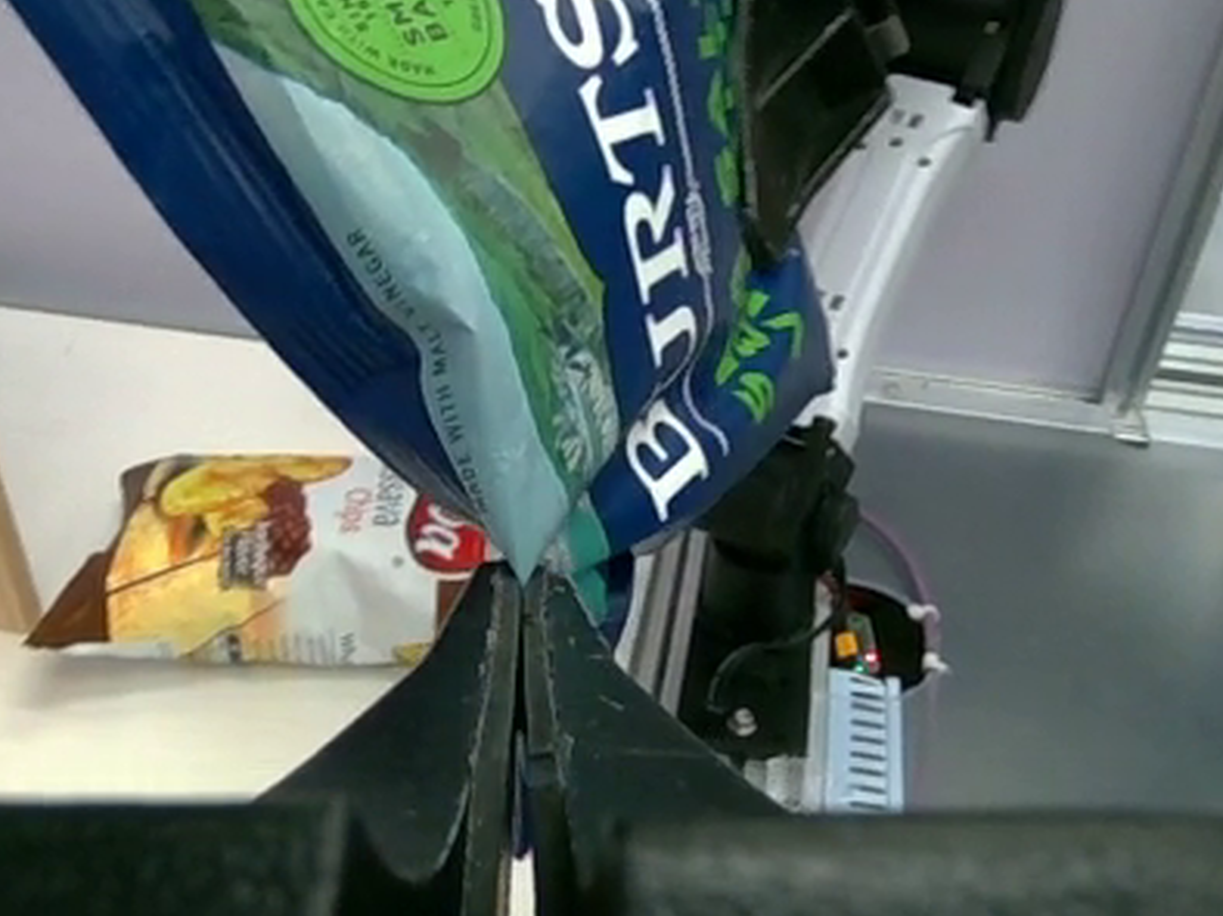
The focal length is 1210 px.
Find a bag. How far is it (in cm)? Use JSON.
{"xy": [308, 560], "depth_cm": 64.7}
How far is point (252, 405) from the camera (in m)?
0.890
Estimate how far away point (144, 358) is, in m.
0.939
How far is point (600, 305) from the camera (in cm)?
16.2
